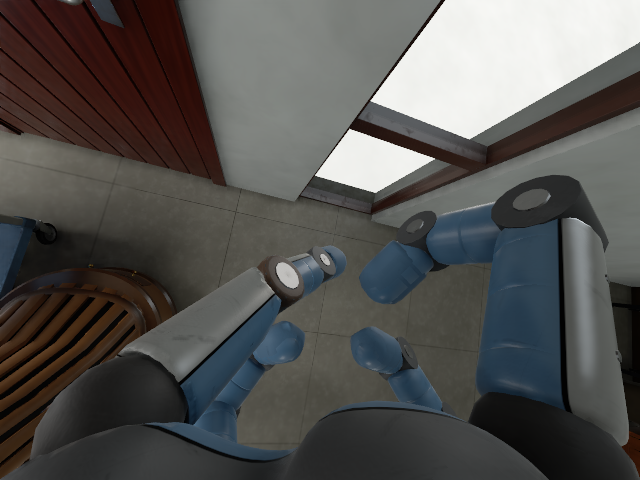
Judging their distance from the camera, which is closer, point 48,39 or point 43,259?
point 48,39

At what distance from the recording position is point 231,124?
31.44 inches

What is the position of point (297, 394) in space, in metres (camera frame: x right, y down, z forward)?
(-0.129, 0.887, 1.428)

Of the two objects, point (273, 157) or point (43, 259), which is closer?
point (273, 157)

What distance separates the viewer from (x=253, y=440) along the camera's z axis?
1.34m

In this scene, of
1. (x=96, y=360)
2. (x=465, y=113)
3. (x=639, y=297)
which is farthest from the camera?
(x=639, y=297)

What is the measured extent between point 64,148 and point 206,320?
5.810 ft

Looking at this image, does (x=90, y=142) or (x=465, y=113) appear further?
(x=465, y=113)

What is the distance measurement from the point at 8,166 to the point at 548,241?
1.91 meters

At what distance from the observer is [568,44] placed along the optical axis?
251.1 centimetres

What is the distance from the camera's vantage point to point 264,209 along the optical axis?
4.851 ft

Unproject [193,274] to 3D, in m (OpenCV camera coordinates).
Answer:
(-0.682, 0.186, 1.340)

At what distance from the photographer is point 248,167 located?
1.12m

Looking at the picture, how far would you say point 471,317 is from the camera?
71.53 inches

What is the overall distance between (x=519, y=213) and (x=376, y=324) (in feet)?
5.44

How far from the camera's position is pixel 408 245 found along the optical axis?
4.14 inches

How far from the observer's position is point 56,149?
122.6 cm

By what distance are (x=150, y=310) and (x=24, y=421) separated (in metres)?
0.46

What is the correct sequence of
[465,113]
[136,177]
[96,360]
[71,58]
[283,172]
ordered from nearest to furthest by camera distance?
1. [71,58]
2. [96,360]
3. [283,172]
4. [136,177]
5. [465,113]

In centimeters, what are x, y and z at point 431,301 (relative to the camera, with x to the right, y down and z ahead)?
(77.8, 42.9, 173.6)

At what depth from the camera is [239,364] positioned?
0.07m

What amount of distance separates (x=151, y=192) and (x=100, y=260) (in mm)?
413

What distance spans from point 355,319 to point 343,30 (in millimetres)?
1439
